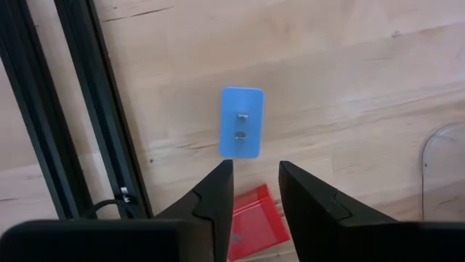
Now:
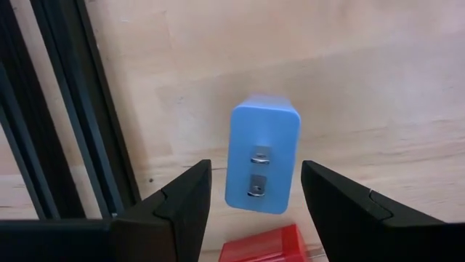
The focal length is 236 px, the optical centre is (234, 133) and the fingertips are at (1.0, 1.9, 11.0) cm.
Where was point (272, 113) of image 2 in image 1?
[247, 91]
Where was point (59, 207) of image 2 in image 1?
[74, 194]
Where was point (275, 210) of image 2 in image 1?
[252, 154]
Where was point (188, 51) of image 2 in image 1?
[180, 58]
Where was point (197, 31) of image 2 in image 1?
[187, 45]
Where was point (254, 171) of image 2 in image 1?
[237, 129]
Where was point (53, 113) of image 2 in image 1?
[65, 108]
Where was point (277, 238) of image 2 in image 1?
[255, 193]
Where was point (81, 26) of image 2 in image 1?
[98, 40]
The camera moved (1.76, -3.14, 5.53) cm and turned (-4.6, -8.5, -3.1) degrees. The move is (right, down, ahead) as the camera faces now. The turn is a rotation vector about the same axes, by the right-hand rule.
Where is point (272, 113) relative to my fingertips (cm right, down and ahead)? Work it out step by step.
In image 1: (247, 91)
Lens distortion: small
Corrected for the turn = (247, 91) rotated by (4.6, 8.5, 3.1) degrees = (286, 72)
Shift in y = 72 - 113 = -41 px
Pixels from centre = 72 - 133 = -61 px
Depth = (focal length * move down - pixels from centre * move ahead) / shift = (236 * (-3.14) - (-61) * 5.53) / (-41) = (-741.04 - (-337.33)) / (-41) = -403.71 / (-41) = 9.8 cm
Right of the camera = (x - centre x) * depth / focal length = (272 - 234) * 9.8 / 236 = 1.6 cm
Down from the camera = (y - centre y) * depth / focal length = (113 - 133) * 9.8 / 236 = -0.8 cm
From the fingertips = (right, down, depth) - fingertips = (1.6, -0.8, 9.8) - (1.0, 1.9, 11.0) = (0.6, -2.7, -1.2) cm
Would closing now pinch that exact spot? no
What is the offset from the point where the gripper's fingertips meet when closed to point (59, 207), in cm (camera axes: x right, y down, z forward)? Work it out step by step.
In image 1: (74, 194)
Lens distortion: small
Corrected for the turn = (74, 194) rotated by (4.6, 8.5, 3.1) degrees = (120, 163)
Shift in x = 120 - 59 = 61 px
Pixels from centre = 120 - 234 = -114 px
Depth = (focal length * move right - pixels from centre * move ahead) / shift = (236 * 1.76 - (-114) * 5.53) / 61 = (415.36 - (-630.42)) / 61 = 1045.78 / 61 = 17.1 cm
Right of the camera = (x - centre x) * depth / focal length = (59 - 234) * 17.1 / 236 = -12.7 cm
Down from the camera = (y - centre y) * depth / focal length = (207 - 133) * 17.1 / 236 = 5.4 cm
From the fingertips = (right, down, depth) - fingertips = (-12.7, 5.4, 17.1) - (1.0, 1.9, 11.0) = (-13.7, 3.5, 6.1) cm
Would closing now pinch that exact spot? no
